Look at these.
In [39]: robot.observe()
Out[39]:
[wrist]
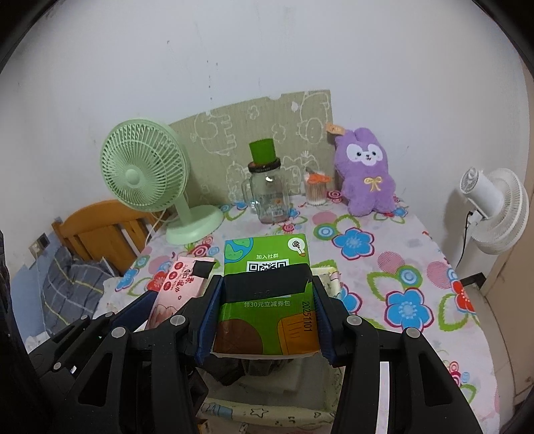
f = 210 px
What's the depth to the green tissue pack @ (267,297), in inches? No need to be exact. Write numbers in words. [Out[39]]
four inches
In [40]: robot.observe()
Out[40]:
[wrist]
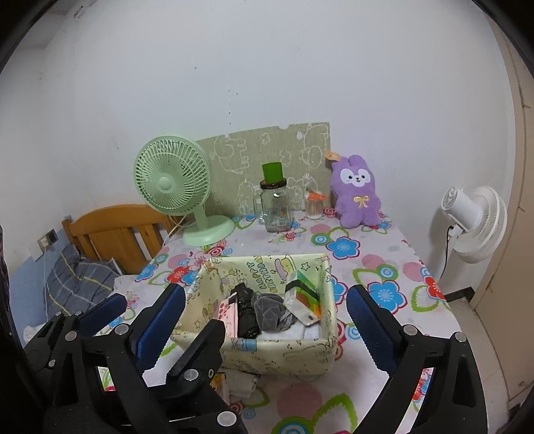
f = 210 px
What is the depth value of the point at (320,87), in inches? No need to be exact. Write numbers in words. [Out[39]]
sixteen inches
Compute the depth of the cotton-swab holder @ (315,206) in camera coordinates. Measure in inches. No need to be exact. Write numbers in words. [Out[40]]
twenty-three inches
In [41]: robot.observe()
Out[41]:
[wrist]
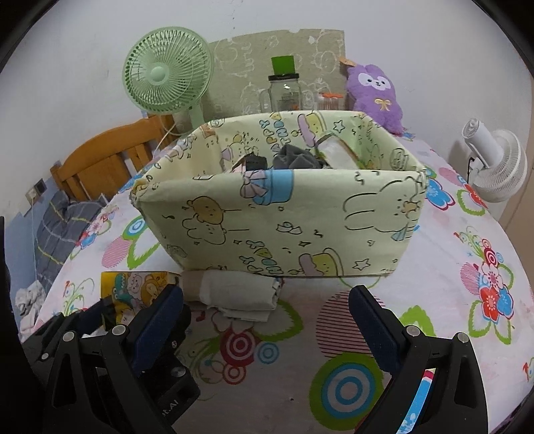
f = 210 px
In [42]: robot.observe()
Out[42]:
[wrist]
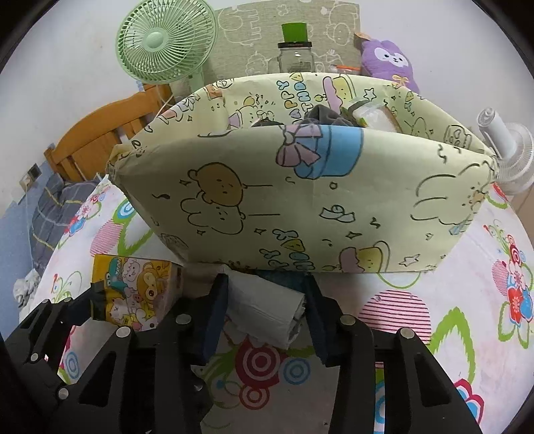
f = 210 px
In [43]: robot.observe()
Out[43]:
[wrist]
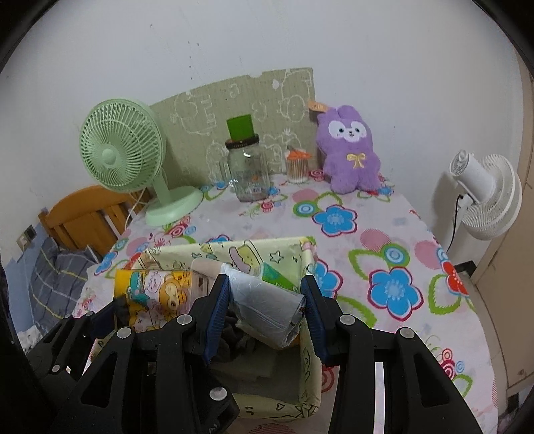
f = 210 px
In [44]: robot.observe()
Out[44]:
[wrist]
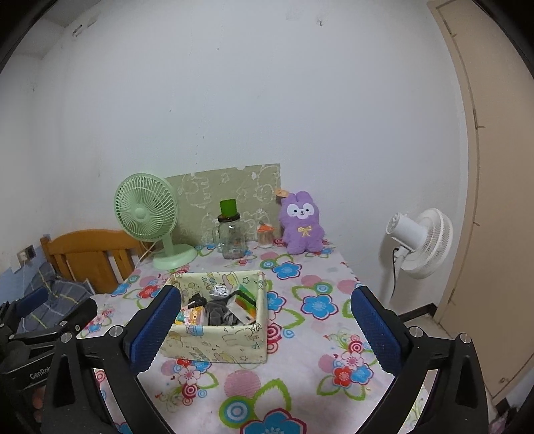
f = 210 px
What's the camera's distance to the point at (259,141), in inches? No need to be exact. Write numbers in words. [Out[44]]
twenty-seven inches
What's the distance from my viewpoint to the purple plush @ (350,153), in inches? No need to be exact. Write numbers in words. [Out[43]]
fifteen inches
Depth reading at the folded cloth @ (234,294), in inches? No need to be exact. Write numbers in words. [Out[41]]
six inches
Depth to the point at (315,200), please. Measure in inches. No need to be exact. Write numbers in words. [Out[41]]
four inches
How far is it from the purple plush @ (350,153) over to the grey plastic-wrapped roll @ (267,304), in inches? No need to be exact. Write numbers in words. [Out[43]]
fifteen inches
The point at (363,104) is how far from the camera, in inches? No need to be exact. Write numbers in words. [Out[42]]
five inches
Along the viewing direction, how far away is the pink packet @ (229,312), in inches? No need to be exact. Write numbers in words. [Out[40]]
eleven inches
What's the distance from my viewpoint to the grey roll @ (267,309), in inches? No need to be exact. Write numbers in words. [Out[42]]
four inches
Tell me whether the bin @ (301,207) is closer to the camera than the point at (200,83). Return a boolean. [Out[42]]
true
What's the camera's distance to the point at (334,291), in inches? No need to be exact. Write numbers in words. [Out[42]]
five inches
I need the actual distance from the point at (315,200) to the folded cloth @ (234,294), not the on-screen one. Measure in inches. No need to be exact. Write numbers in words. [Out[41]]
four inches
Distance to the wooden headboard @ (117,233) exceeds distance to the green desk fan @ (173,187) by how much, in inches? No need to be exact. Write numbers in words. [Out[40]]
fourteen inches
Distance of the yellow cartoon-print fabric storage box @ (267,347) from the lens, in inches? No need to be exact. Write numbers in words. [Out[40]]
seven inches
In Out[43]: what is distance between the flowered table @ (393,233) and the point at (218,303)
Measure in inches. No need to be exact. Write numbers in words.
thirteen inches
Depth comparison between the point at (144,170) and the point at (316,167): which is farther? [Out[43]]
the point at (316,167)
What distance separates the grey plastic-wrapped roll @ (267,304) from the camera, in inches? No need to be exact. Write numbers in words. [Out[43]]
four inches
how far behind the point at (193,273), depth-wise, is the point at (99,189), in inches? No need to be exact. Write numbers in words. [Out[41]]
twenty-four inches
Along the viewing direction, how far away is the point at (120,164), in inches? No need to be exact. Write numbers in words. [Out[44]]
twenty-seven inches
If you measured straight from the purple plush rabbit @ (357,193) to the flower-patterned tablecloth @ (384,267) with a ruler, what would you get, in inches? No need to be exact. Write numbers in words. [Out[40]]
nine inches
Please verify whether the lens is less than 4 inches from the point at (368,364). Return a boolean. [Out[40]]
false
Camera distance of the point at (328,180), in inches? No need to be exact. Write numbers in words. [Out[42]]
three inches
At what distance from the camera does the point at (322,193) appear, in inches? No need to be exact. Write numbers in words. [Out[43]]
seventeen inches
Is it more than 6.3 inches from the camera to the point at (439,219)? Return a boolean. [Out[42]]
false
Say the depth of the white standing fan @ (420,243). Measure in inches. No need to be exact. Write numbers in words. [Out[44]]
twenty-four inches
